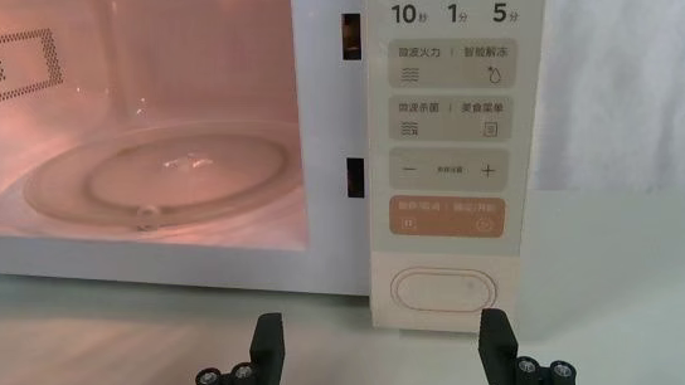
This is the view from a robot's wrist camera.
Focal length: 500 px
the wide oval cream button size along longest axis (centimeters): 5.7
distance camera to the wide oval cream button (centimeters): 27.6
